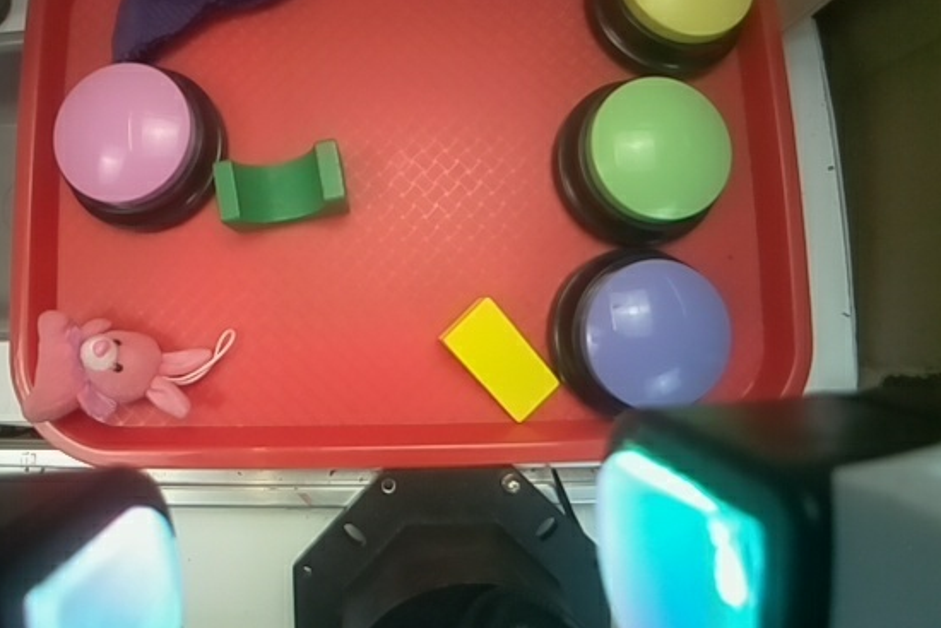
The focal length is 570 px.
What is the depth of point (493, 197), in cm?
29.7
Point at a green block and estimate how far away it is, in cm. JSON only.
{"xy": [279, 187], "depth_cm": 27.9}
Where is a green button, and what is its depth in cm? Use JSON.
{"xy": [656, 153], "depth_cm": 26.2}
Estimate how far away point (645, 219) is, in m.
0.27
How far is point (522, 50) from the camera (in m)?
0.30
